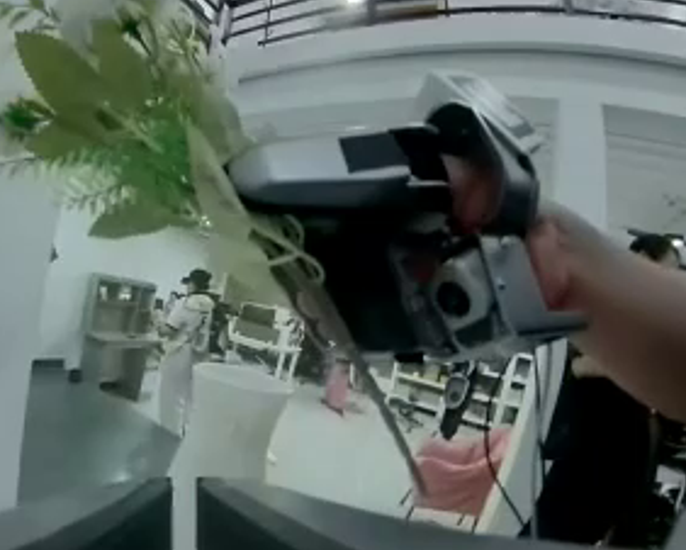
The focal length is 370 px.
how far apart the spot at (x=30, y=351) and the spot at (x=96, y=307)
Report lengths in centimetres.
=> 338 cm.
how far apart the spot at (x=346, y=79) and the spot at (x=429, y=351)
Report lengths in centimetres.
=> 252 cm.
how far apart the spot at (x=443, y=171) and the spot at (x=125, y=371)
Report lengths in centimetres.
=> 386 cm.
Now determine: the spot at (x=125, y=371) or the spot at (x=30, y=351), which is farther from the camera?
=> The spot at (x=125, y=371).
Compute the depth difference, the spot at (x=278, y=93) minus the spot at (x=429, y=351). Report lengths in centimetres.
=> 230 cm.
How far away from the viewer does the spot at (x=443, y=171) sit, in centimetres?
=> 18 cm.
